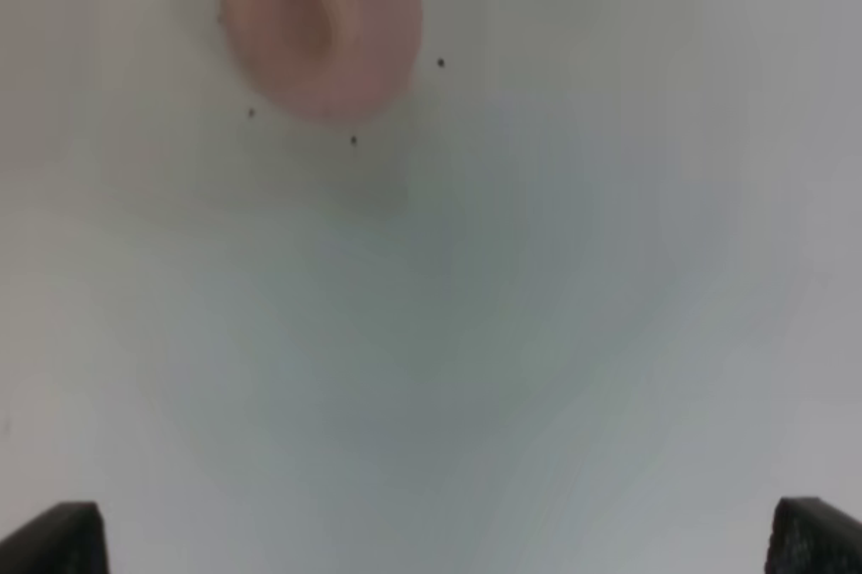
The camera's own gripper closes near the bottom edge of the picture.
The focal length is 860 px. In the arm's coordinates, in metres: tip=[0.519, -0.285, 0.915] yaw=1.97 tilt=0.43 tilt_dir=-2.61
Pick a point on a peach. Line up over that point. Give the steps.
Peach: at (325, 55)
Spot straight below the gripper: (430, 442)
Offset right in the picture: about -0.034 m
Offset up in the picture: about 0.125 m
Picture right, in the arm's axes = (cos(yaw), sin(yaw)) = (cos(1.97), sin(1.97)) = (-0.389, 0.921)
Picture up, in the arm's axes = (-sin(yaw), cos(yaw)) = (-0.921, -0.389)
Move = offset right * picture right + offset up * picture up = -0.034 * (-0.389, 0.921) + 0.125 * (-0.921, -0.389) = (-0.102, -0.080) m
Goal = tip + move = (0.519, -0.285) + (-0.102, -0.080) = (0.417, -0.365) m
Distance to move = sqrt((-0.102)^2 + (-0.080)^2) = 0.130 m
Lined up to begin with (within 0.02 m)? 0.130 >= 0.02, so no
